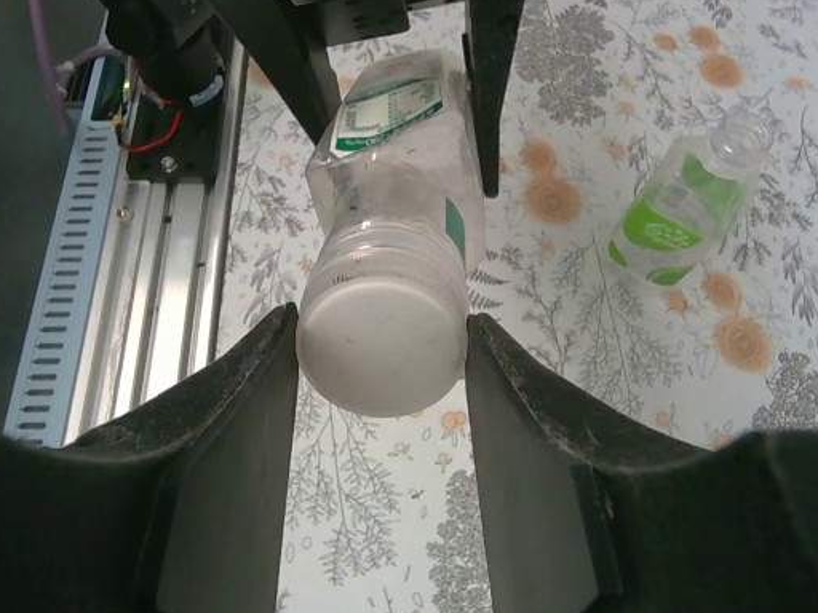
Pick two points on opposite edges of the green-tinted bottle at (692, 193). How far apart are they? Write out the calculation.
Physical span ≈ 5.6 cm
Edges: (657, 167), (734, 223)
Apparent span = √((734 − 657)² + (223 − 167)²) = 95 px
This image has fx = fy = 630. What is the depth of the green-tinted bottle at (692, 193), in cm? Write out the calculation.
Depth = focal length × physical span / apparent span = 630 × 5.6 / 95 = 37.1 cm
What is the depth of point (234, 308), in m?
0.454
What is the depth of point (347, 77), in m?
0.554
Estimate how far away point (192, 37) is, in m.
0.467
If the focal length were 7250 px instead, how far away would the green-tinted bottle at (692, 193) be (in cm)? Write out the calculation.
Depth = focal length × physical span / apparent span = 7250 × 5.6 / 95 = 427.4 cm
